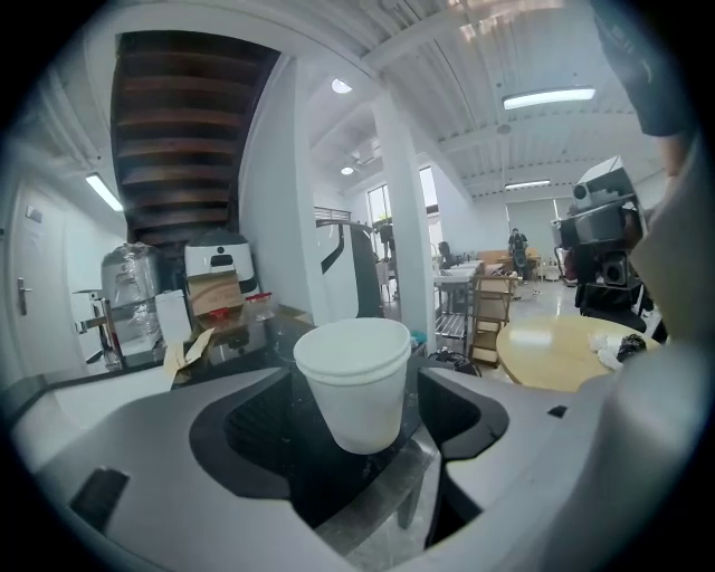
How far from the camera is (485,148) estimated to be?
205.8cm

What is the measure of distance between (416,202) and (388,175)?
29.7cm

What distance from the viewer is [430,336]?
129.5 cm

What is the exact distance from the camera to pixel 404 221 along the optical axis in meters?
1.159

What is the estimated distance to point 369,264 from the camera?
1.433 metres

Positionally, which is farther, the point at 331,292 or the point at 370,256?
the point at 370,256

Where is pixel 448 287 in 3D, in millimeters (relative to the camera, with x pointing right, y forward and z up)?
(692, 1249, -11)

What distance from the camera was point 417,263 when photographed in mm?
1184

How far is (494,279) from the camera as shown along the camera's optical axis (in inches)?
40.58

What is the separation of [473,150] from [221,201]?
3840mm

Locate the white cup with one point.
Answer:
[352, 364]

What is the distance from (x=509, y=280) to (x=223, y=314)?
1.883 meters

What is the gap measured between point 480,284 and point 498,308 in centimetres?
25.1

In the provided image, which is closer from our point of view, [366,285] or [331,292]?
[331,292]

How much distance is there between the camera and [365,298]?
54.21 inches

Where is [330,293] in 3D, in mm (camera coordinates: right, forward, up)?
(-212, 1163, -49)

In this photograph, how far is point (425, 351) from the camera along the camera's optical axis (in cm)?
123.9
